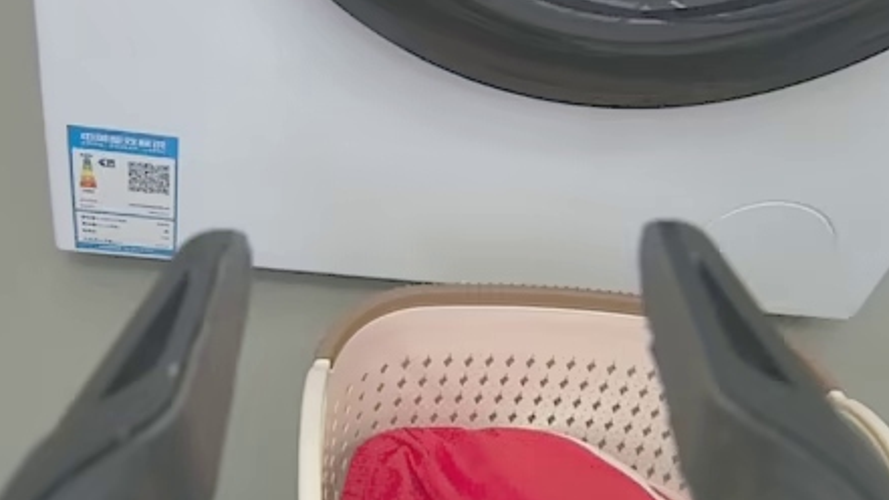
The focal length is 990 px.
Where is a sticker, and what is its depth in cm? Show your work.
Position in the image: (115, 162)
Opposite edges: (71, 189), (175, 193)
Apparent size = √((175 − 71)² + (193 − 189)²) = 104 px
Physical size ≈ 7.0 cm
Distance from the camera = focal length × physical size / apparent size = 990 × 7.0 / 104 = 66.6 cm
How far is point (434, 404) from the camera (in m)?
0.608
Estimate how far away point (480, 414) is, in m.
0.620
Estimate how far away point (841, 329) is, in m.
0.834
